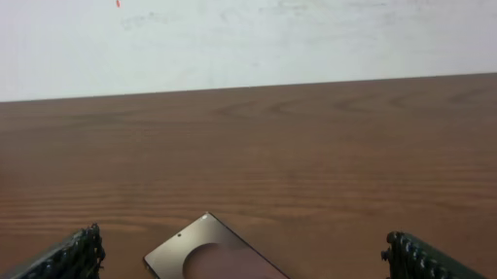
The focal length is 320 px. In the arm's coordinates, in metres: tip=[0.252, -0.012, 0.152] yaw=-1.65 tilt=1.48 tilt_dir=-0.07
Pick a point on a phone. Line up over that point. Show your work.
Phone: pixel (215, 274)
Spot straight below the gripper: below the image
Error right in the image ≈ -0.036 m
Error up in the image ≈ 0.098 m
Image right, in the arm's axes = (cos(yaw), sin(yaw)) = (cos(-1.65), sin(-1.65)) = (-0.079, -0.997)
Image up, in the arm's axes = (-sin(yaw), cos(yaw)) = (0.997, -0.079)
Move = error right × image right + error up × image up = -0.036 × (-0.079, -0.997) + 0.098 × (0.997, -0.079) = (0.101, 0.028) m
Target = tip + move = (0.252, -0.012) + (0.101, 0.028) = (0.353, 0.016) m
Distance to move = √(0.101² + 0.028²) = 0.105 m
Lined up before moving (within 0.02 m)? 0.105 ≥ 0.02, so no
